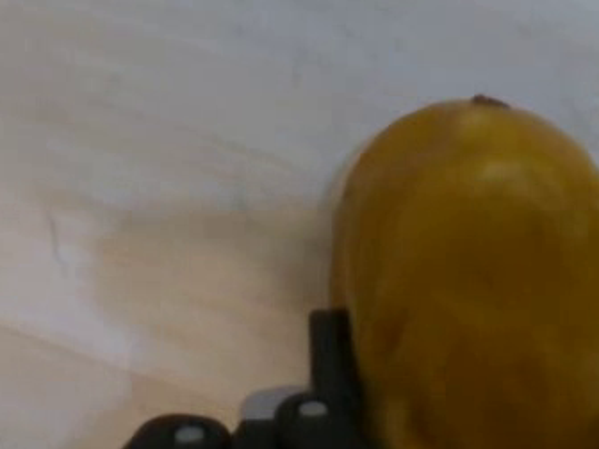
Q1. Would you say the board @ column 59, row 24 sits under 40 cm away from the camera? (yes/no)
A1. Yes.

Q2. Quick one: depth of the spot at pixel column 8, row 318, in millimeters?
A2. It's about 253 mm away.

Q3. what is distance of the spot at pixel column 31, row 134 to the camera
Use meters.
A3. It's roughly 0.250 m from the lens.

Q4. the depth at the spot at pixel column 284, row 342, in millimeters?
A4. Depth: 247 mm.

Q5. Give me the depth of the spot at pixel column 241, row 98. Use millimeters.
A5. The depth is 245 mm.

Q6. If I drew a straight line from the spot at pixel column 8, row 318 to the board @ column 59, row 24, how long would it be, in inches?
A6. About 2.8 in.

